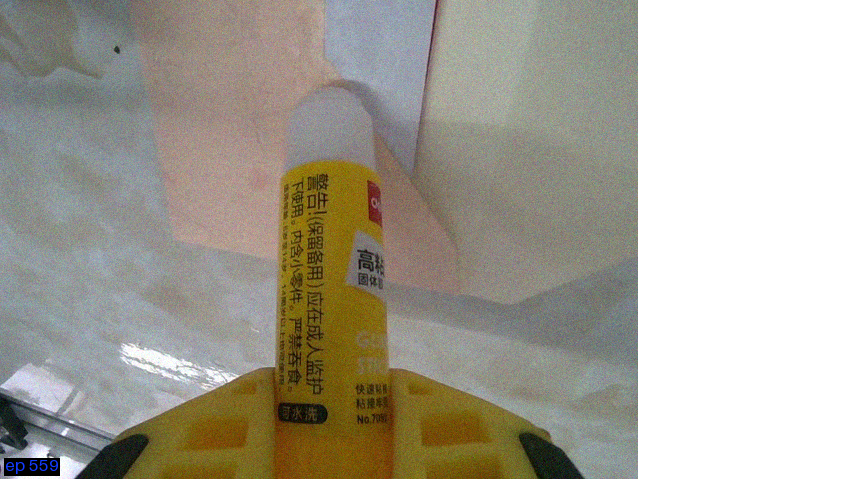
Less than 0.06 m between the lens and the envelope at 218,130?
No
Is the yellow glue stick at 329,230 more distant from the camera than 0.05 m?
Yes
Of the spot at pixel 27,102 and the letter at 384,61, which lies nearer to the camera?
Of the spot at pixel 27,102 and the letter at 384,61, the camera is closer to the letter at 384,61.
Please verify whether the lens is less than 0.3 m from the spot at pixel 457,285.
Yes
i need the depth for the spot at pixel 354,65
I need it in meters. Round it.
As far as I can tell, the spot at pixel 354,65 is 0.11 m from the camera.
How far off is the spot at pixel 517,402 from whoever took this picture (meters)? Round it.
The camera sees the spot at pixel 517,402 at a depth of 0.15 m.
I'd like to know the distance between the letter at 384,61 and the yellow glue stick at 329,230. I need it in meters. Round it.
The real-world distance between the letter at 384,61 and the yellow glue stick at 329,230 is approximately 0.05 m.
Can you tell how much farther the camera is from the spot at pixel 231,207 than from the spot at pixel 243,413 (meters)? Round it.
In this image, the spot at pixel 231,207 is behind the spot at pixel 243,413 by roughly 0.07 m.
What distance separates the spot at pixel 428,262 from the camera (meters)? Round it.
The spot at pixel 428,262 appears at a camera distance of 0.13 m.
